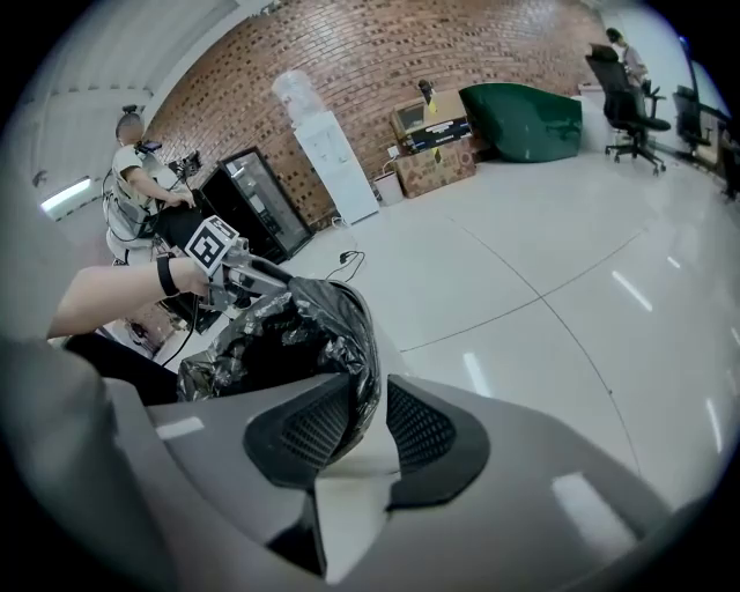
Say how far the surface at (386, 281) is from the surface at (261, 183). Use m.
1.54 metres
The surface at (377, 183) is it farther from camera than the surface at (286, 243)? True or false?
False
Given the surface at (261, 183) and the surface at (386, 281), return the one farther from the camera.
The surface at (261, 183)
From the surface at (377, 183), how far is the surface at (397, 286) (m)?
1.09 metres
